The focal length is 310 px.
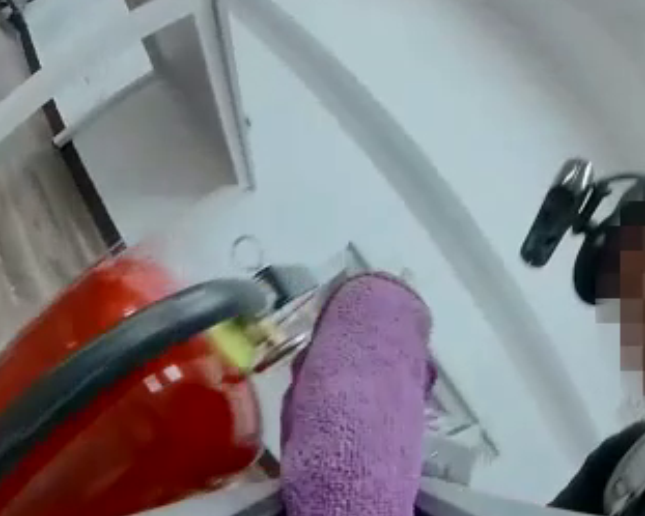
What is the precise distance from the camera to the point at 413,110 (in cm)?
155.8

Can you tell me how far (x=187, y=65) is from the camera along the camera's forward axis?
3.207 ft

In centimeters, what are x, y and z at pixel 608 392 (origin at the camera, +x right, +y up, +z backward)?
(162.3, -68.1, -125.7)

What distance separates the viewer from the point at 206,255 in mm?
1378

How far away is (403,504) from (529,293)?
162.5 centimetres

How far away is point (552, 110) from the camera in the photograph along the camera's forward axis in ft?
5.664

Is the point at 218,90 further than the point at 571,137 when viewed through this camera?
No

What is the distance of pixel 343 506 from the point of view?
0.062m

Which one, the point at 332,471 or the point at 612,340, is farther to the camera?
the point at 612,340

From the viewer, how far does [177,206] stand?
4.692 feet

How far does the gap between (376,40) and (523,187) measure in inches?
45.43

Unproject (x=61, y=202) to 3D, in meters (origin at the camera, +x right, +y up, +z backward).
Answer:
(-1.054, 0.273, -1.107)

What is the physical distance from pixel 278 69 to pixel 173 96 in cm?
58.6

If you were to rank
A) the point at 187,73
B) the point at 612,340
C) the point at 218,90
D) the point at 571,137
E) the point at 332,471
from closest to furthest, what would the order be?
the point at 332,471, the point at 218,90, the point at 187,73, the point at 612,340, the point at 571,137

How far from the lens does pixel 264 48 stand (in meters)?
1.752

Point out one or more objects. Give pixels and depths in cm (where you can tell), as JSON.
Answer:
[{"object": "cloth", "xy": [357, 508], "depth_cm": 6.1}, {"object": "extinguisher", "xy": [79, 407]}]

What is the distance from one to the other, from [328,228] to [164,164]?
0.861 meters

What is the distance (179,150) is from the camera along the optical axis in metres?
1.508
